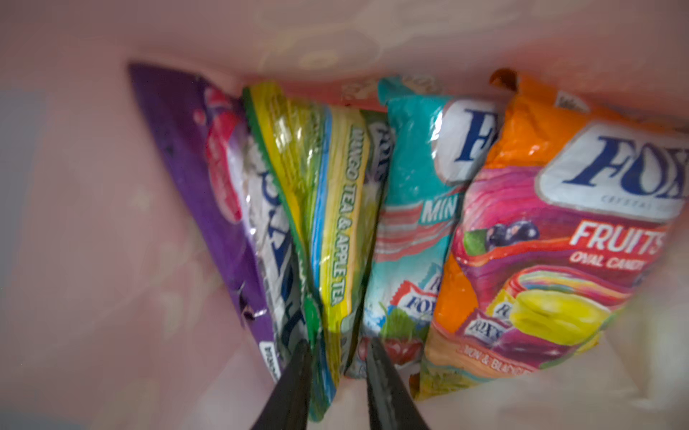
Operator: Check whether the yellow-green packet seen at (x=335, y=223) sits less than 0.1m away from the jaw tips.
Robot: yes
